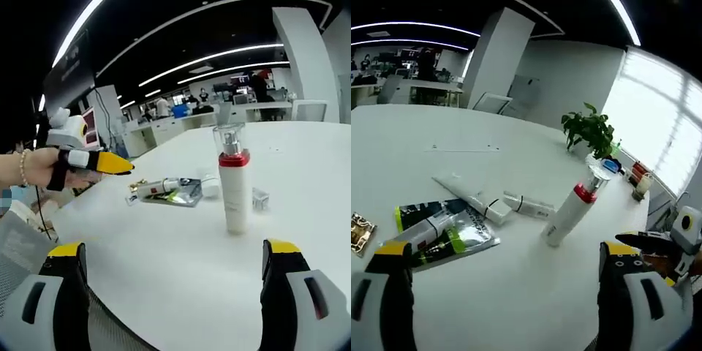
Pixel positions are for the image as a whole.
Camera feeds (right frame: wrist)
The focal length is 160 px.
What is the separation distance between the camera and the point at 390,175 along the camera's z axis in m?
0.240

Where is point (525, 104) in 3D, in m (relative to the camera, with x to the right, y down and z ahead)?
(0.010, -1.601, 3.220)

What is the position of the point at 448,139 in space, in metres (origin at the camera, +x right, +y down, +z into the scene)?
(-0.268, -0.127, 0.477)

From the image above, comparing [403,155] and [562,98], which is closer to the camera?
[403,155]

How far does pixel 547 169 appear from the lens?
58.5cm

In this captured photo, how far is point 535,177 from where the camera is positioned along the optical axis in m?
0.490

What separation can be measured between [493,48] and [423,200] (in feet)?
9.363

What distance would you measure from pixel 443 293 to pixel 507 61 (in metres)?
3.135

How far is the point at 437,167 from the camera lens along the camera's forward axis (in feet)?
1.106

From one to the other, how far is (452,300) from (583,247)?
0.942 ft

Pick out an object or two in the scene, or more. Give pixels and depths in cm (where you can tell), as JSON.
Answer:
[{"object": "white table", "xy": [364, 154]}, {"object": "red-labelled tube", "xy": [420, 233], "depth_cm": 16.2}, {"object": "small white tube", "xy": [527, 205], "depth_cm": 32.1}, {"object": "gold sachet", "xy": [357, 233]}, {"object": "green-black sachet", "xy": [455, 236], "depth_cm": 21.3}, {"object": "white bottle", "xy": [568, 215], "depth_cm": 24.9}]

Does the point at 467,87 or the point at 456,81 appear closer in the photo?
the point at 467,87

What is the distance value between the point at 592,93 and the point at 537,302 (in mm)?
2791

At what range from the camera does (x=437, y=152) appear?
0.383m

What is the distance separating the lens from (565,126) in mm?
995

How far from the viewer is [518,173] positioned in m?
0.471

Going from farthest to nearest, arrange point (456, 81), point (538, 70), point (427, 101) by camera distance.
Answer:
point (456, 81) > point (538, 70) > point (427, 101)

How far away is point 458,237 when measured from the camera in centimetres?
21.4
